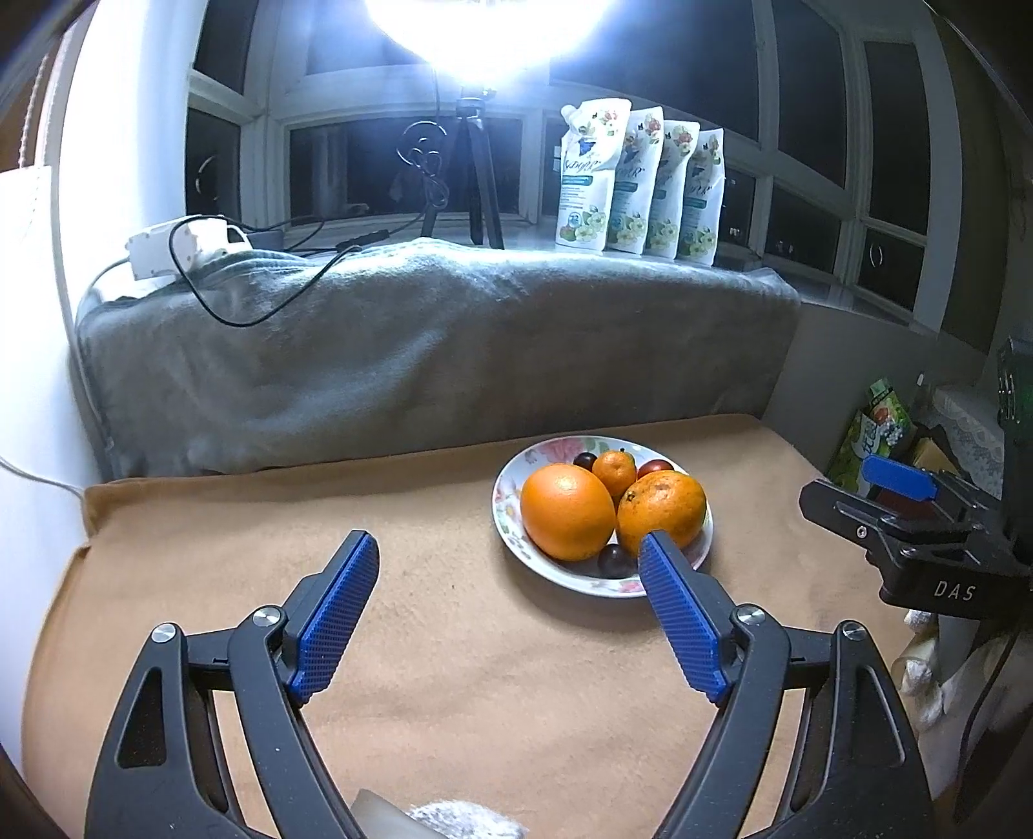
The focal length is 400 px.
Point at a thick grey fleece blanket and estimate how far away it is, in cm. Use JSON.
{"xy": [421, 344], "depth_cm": 30.5}
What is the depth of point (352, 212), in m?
0.92
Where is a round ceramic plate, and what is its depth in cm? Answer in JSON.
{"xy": [582, 578], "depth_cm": 25.5}
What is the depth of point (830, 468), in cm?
64.6
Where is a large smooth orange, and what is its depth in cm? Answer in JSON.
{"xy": [568, 514], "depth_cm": 25.8}
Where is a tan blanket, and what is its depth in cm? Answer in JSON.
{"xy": [482, 683], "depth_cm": 20.4}
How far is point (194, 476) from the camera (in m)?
0.30
